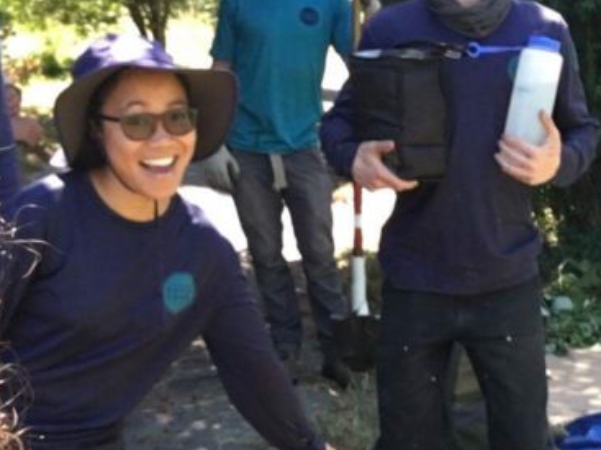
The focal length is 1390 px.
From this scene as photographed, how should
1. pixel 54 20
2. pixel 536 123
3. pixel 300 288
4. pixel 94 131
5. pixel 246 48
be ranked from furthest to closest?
pixel 54 20 > pixel 300 288 > pixel 246 48 > pixel 536 123 > pixel 94 131

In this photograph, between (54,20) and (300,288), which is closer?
(300,288)

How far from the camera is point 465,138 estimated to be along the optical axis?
409cm

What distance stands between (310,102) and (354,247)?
2.39 ft

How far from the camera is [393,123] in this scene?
13.4 ft

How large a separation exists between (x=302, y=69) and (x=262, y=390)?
9.87 feet

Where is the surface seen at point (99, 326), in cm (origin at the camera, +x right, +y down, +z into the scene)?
(-45, 23, 315)

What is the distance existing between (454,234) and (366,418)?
6.22 ft

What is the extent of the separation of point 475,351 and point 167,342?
1.26 meters

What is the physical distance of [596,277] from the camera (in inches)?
284

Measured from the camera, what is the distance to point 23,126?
566cm

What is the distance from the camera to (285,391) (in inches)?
132

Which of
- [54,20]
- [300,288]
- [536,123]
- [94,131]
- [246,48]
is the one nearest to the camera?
[94,131]

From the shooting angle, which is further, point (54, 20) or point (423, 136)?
point (54, 20)

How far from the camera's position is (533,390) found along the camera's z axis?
4.17 m

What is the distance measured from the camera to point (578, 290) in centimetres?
715

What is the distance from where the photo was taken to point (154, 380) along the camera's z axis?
336 cm

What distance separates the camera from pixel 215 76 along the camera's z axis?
3.35 metres

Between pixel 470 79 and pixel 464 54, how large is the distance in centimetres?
8

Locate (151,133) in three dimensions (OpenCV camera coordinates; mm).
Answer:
(-342, -212, 3237)

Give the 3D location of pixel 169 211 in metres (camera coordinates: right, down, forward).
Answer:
(-0.31, -0.03, 3.32)

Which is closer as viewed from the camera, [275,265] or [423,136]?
[423,136]

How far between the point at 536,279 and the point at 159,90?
1502 mm
